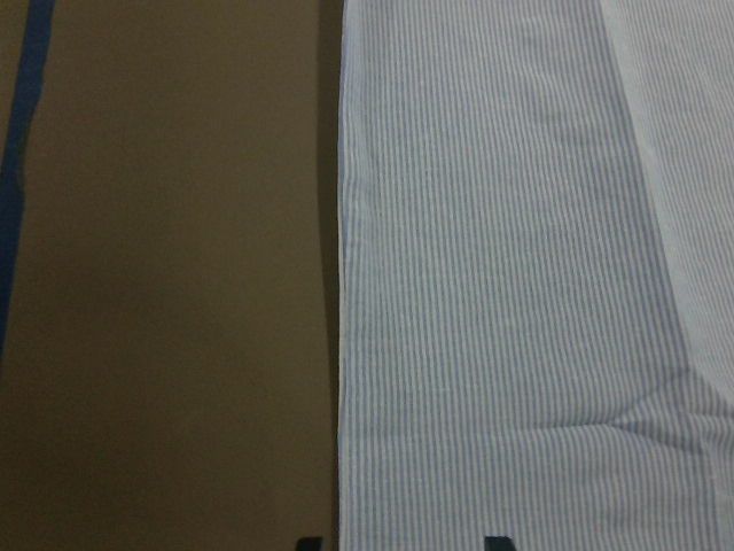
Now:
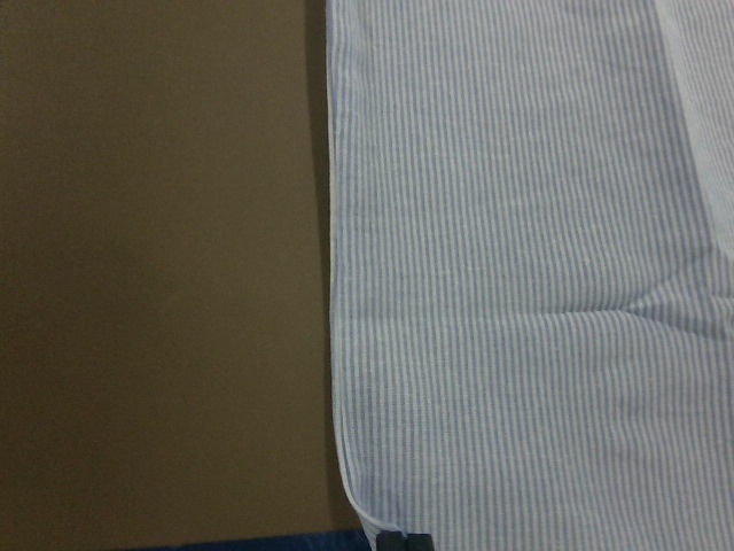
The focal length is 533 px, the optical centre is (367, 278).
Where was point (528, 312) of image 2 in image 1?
[521, 428]
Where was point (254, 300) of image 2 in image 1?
[268, 418]
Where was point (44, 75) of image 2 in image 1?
[75, 200]
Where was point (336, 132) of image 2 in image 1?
[345, 256]
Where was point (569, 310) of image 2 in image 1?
[559, 425]
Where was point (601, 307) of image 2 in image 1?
[589, 421]
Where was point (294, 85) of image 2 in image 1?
[306, 210]
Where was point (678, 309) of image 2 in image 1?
[659, 424]
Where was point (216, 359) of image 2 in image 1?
[233, 477]
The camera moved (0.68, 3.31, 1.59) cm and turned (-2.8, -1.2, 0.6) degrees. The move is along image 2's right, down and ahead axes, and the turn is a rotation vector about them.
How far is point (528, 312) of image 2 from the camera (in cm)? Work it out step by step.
Same point in image 1: (521, 428)
Lens distortion: small
With the camera's turn undone = (521, 428) rotated by (2.8, 1.2, -0.6) degrees = (533, 399)
Parallax in y = 399 - 312 = 87 px
Pixels from centre = 399 - 278 = 121 px
Depth = (focal length × move down - pixels from centre × move ahead) / parallax = (533 × 3.31 - 121 × 1.59) / 87 = (1764.23 - 192.39) / 87 = 1571.84 / 87 = 18.1 cm
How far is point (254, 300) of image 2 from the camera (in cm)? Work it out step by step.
Same point in image 1: (268, 418)
Lens distortion: small
With the camera's turn undone = (268, 418) rotated by (2.8, 1.2, -0.6) degrees = (282, 391)
Parallax in y = 391 - 300 = 91 px
Pixels from centre = 391 - 278 = 113 px
Depth = (focal length × move down - pixels from centre × move ahead) / parallax = (533 × 3.31 - 113 × 1.59) / 91 = (1764.23 - 179.67) / 91 = 1584.56 / 91 = 17.4 cm
